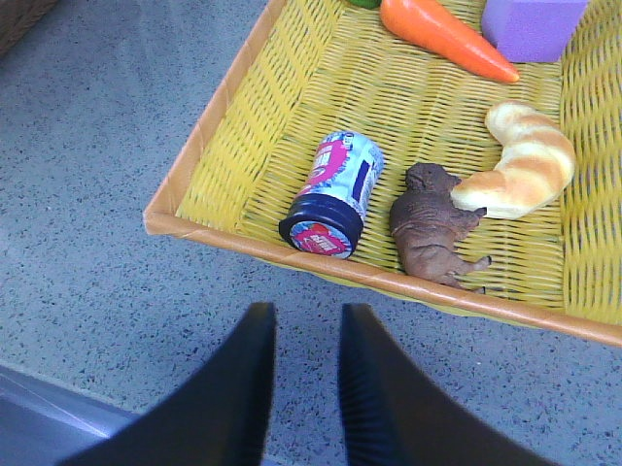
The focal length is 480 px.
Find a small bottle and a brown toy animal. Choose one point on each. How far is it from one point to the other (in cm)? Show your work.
Small bottle: pixel (323, 223), depth ≈ 27.9 cm
Brown toy animal: pixel (426, 222), depth ≈ 30.5 cm
Difference across the image ≈ 6.6 cm
Depth difference = 30.5 − 27.9 = 2.6 cm
Total distance = √(difference across the image² + depth difference²) = √(6.6² + 2.6²) = 7.1 cm
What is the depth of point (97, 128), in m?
0.392
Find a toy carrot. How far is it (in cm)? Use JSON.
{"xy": [424, 23], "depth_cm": 42.3}
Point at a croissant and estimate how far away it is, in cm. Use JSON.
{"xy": [535, 170], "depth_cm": 31.9}
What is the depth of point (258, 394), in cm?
9.6
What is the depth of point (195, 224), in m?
0.252
